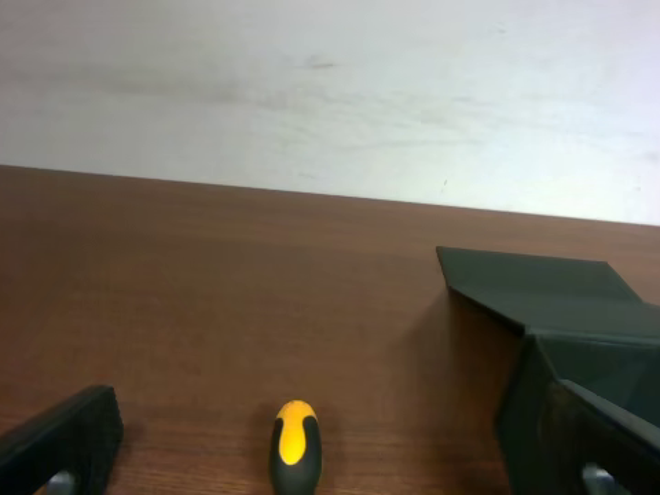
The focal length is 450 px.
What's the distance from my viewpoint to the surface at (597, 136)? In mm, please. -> It's about 576 mm away.
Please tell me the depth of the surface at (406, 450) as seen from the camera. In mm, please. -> 283 mm, roughly.
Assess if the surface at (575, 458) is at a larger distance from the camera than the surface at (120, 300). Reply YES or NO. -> NO
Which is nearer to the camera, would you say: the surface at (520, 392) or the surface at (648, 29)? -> Pretty sure it's the surface at (520, 392).
